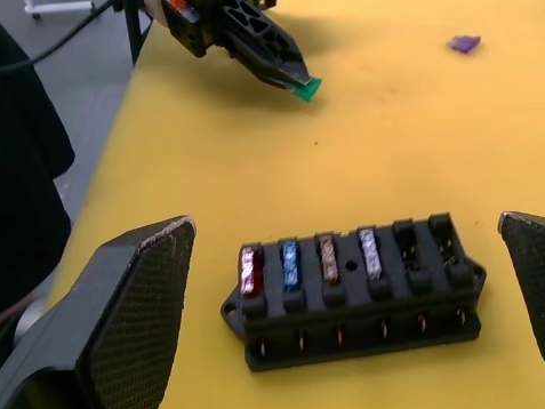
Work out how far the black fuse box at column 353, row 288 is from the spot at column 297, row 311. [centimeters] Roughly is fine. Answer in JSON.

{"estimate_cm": 2}

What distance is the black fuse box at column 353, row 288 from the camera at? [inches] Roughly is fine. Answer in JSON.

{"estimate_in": 7}

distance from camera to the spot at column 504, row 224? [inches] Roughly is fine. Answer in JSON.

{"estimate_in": 4}

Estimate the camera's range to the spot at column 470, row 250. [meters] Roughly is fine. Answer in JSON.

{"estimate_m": 0.20}

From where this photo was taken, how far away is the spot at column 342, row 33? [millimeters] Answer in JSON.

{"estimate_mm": 331}

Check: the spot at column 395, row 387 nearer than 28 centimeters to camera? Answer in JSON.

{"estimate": true}

